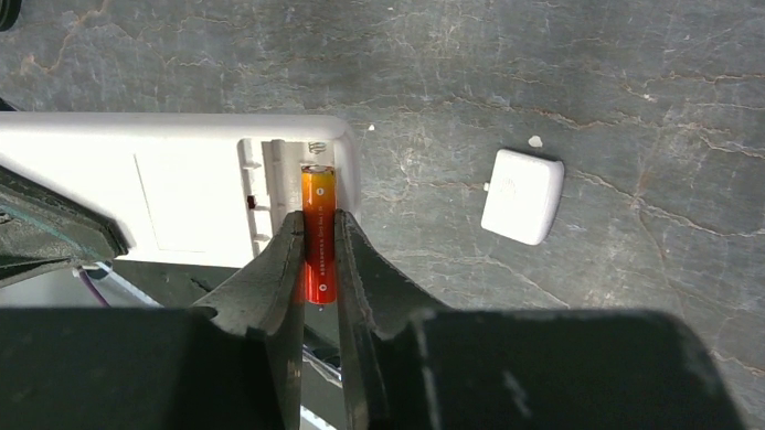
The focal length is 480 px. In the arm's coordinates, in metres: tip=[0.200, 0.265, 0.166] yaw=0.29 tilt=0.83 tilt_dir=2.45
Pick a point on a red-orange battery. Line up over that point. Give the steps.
Red-orange battery: pixel (319, 204)
Where the gripper would land: (463, 144)
Offset right in the image: about 0.004 m
Offset up in the image: about 0.008 m (measured parallel to the ground, though from here the point appears below the landing spot)
Image right, in the arm's axes = (cos(yaw), sin(yaw)) = (cos(0.29), sin(0.29)) = (0.958, 0.286)
Image up, in the arm's axes = (-sin(yaw), cos(yaw)) = (-0.286, 0.958)
Move = offset right * image right + offset up * image up = 0.004 * (0.958, 0.286) + 0.008 * (-0.286, 0.958) = (0.002, 0.009) m
Target = tip + move = (0.200, 0.265) + (0.002, 0.009) = (0.202, 0.274) m
Distance to move = sqrt(0.002^2 + 0.009^2) = 0.009 m
Already lined up (within 0.02 m)? 0.009 < 0.02, so yes
